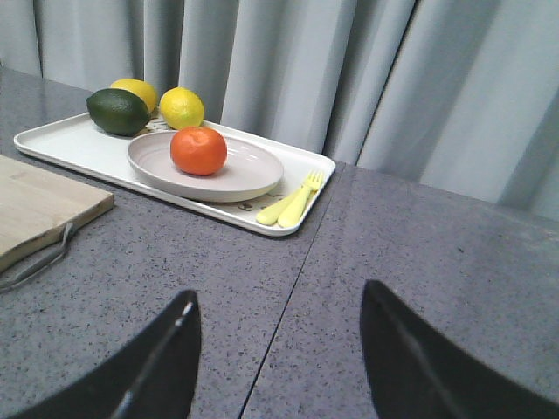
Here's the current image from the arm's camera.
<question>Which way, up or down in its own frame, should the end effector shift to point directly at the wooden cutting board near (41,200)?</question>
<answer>Down.</answer>
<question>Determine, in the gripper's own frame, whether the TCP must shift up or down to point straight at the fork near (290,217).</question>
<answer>Down.</answer>
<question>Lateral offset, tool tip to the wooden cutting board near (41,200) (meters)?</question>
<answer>0.233 m to the left.</answer>
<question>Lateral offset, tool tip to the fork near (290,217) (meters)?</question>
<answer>0.010 m to the right.</answer>
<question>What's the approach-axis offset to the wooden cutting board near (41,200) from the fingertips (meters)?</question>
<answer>0.293 m.</answer>
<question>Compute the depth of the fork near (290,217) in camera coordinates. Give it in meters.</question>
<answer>0.487 m.</answer>
